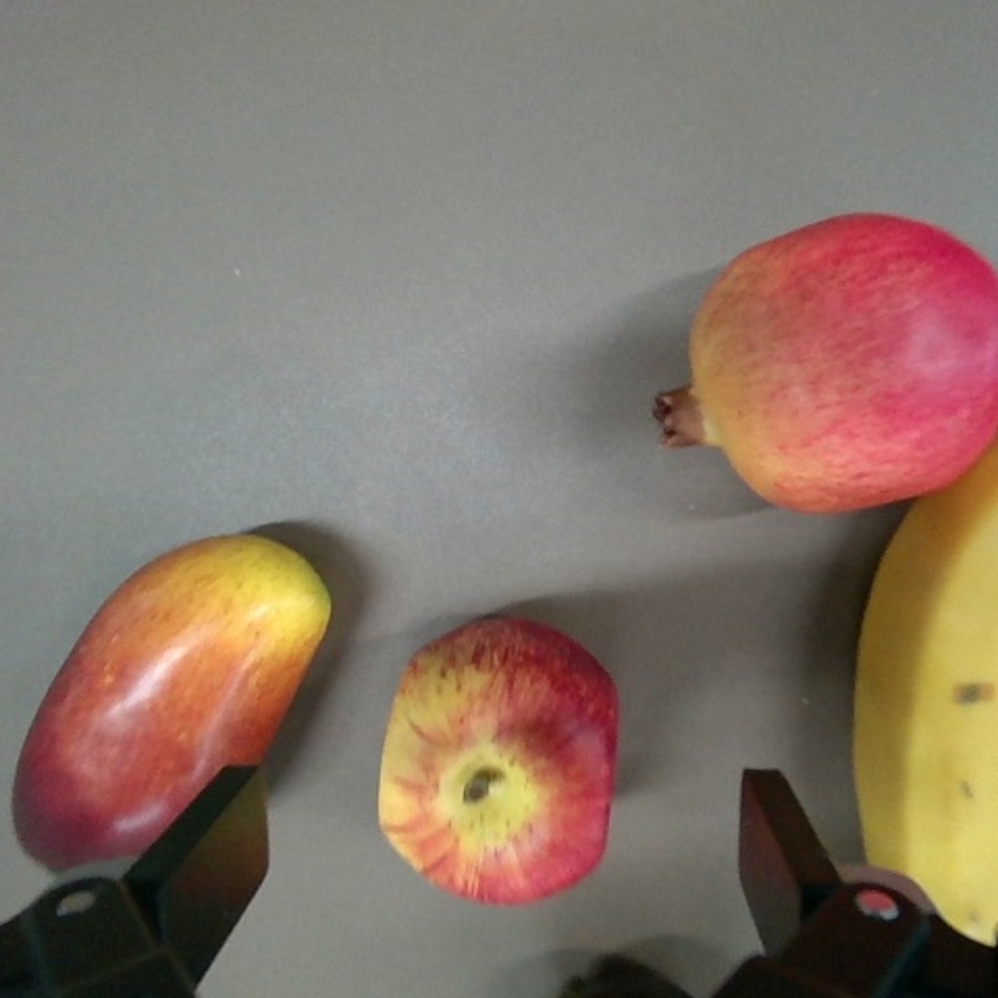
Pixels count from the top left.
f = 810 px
In the picture, would the red-yellow oblong mango @ column 165, row 697 be moved right or left to get to the streaked red apple @ column 497, row 757?
Answer: Right
Given a maximum jaw aperture of 10 cm, is the streaked red apple @ column 497, row 757 too wide to be grasped between the jaws? Write 1 for yes and 0 for no.
Answer: 0
